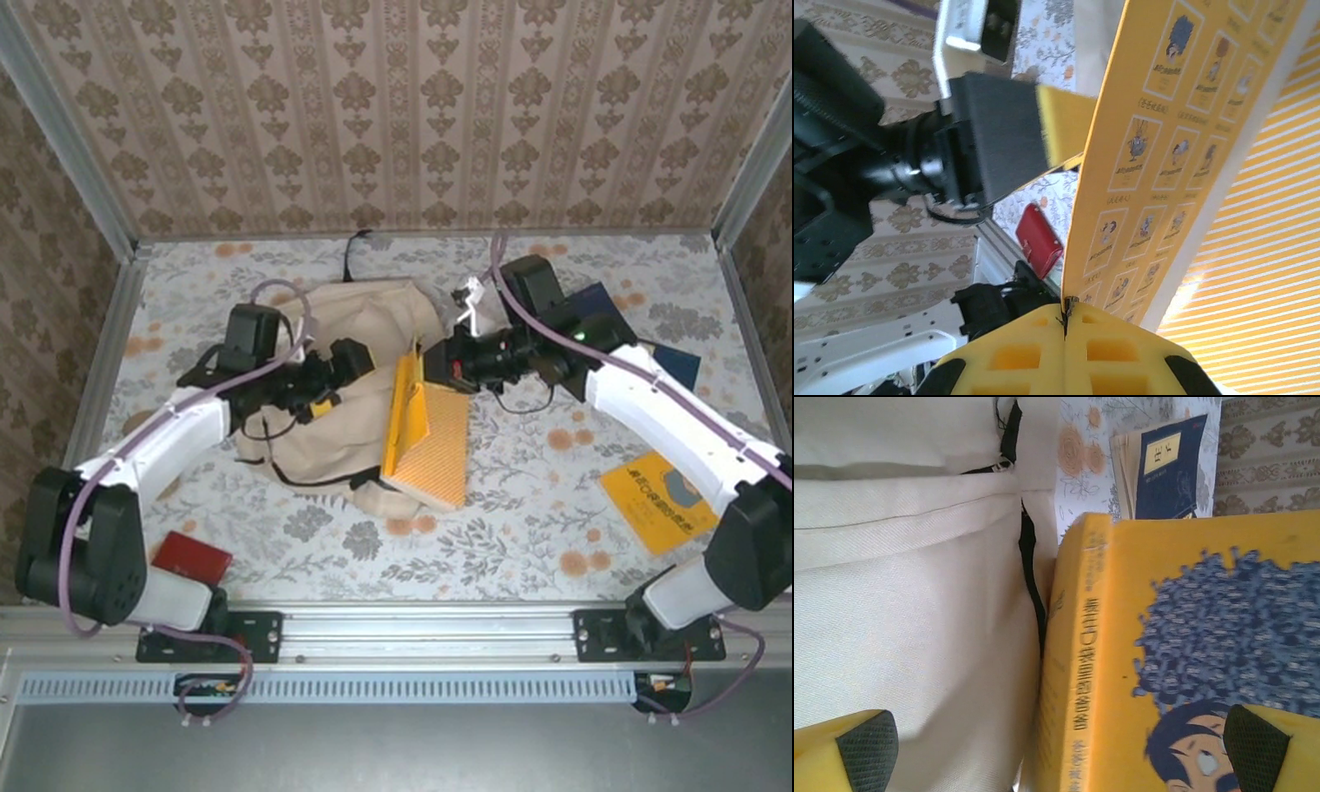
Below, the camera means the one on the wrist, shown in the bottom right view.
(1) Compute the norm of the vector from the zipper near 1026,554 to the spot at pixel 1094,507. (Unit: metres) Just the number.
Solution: 0.13
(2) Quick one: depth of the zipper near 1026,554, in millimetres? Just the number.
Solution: 253
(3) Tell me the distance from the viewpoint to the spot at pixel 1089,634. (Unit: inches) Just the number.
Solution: 6
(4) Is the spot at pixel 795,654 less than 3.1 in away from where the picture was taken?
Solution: No
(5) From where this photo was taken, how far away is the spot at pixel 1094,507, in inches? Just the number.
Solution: 14
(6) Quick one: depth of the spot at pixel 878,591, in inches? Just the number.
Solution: 6
